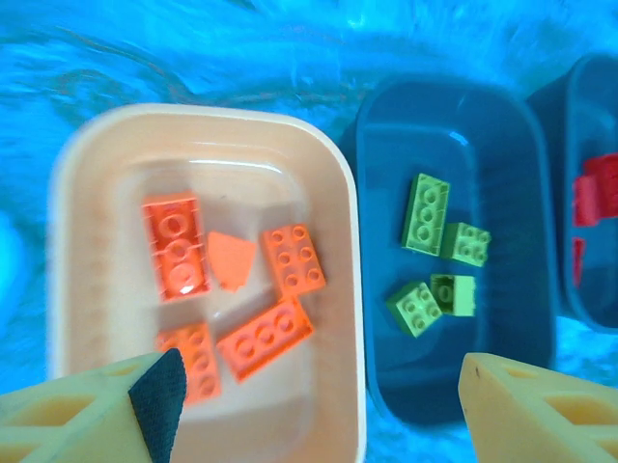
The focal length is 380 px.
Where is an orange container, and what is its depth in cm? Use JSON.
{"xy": [352, 289], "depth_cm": 23.2}
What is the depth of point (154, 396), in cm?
7.9
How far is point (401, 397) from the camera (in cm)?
28.4
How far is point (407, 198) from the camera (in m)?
0.32
